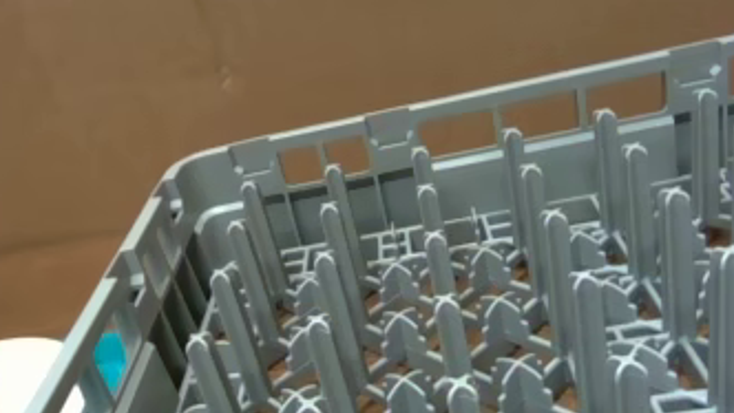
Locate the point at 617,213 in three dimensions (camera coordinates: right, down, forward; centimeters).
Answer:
(14.9, 0.4, 45.3)

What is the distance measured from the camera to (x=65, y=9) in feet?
1.871

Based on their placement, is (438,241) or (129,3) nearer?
(438,241)

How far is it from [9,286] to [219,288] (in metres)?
0.342

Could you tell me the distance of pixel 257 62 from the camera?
1.923 feet

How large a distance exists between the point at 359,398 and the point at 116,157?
0.373 metres

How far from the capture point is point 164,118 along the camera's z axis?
0.610 meters

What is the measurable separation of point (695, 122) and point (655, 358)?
17.0 cm

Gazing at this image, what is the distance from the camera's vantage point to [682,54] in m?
0.456

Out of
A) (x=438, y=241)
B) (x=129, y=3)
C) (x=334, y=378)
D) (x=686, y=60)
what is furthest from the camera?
(x=129, y=3)

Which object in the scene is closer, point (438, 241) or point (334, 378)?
point (334, 378)

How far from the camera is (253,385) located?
0.372 meters

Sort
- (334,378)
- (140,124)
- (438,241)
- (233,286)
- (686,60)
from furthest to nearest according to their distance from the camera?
1. (140,124)
2. (686,60)
3. (233,286)
4. (438,241)
5. (334,378)

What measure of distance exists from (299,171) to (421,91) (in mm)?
142

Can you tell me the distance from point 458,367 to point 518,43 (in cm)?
33.8

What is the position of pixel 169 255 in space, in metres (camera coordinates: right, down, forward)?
(-0.120, 0.029, 0.424)

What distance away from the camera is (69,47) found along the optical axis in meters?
0.584

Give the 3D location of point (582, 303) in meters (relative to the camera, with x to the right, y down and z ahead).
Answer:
(0.082, 0.038, 0.289)

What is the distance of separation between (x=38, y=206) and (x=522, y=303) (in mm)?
472

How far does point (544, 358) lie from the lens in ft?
1.240

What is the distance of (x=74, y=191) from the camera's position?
646 millimetres

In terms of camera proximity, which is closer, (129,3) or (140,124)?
(129,3)

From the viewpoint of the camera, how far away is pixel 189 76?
1.945 ft
